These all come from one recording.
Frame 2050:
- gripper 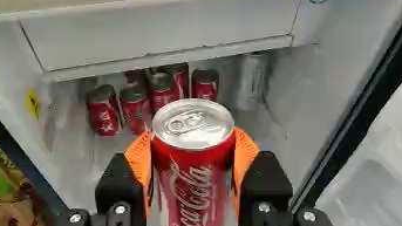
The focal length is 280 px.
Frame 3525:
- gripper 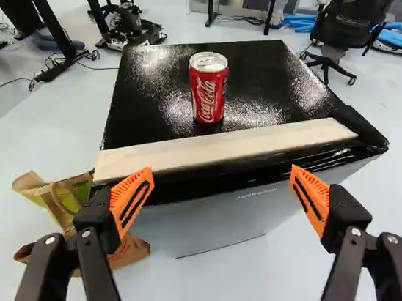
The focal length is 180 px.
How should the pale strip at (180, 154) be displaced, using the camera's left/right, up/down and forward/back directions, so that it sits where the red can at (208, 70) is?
right 4.4 centimeters; up 11.6 centimeters; back 3.2 centimeters
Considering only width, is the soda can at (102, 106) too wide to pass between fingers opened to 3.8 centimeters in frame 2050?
yep
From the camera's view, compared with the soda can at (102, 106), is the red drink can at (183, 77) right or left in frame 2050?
right
